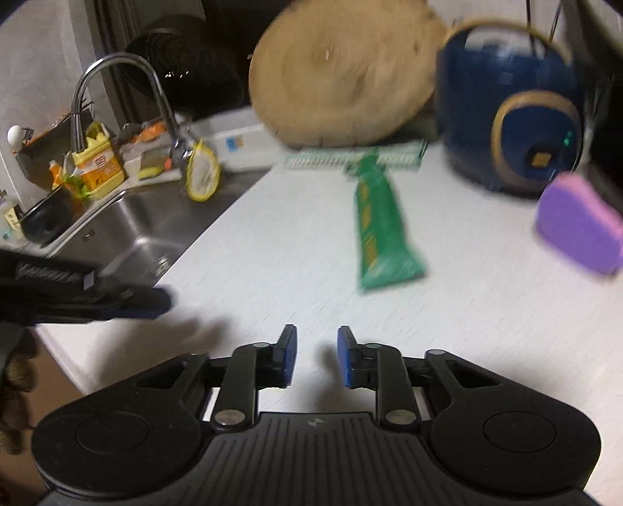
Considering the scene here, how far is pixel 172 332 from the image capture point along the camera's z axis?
0.817 feet

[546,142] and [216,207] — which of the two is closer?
[546,142]

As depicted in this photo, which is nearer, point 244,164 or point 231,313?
point 231,313

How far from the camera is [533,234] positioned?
0.809ft

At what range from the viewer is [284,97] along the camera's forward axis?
0.494 meters

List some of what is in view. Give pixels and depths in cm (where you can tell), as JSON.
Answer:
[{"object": "green wrapper", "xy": [383, 222], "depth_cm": 27.1}, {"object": "purple sponge", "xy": [581, 223]}]

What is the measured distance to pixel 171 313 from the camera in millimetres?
269

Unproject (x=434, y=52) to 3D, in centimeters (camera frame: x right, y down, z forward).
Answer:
(18.1, -32.2, 33.1)

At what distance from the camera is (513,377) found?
0.495 ft

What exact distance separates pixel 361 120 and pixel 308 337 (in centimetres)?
38.0

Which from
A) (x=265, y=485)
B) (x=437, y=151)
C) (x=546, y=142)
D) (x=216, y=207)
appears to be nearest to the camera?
(x=265, y=485)

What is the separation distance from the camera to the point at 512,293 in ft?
0.664

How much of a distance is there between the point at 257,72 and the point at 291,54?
0.088 metres

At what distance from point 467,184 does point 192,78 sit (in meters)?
0.672

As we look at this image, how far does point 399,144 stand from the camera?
18.15 inches

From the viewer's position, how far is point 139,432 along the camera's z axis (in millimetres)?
45

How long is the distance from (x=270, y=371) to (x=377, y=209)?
0.749 feet

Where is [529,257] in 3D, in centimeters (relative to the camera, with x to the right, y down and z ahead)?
(20.6, -0.5, 22.5)
